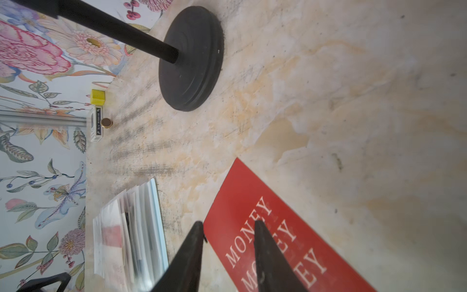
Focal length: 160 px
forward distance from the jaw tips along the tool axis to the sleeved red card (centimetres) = 4.6
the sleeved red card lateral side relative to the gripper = right
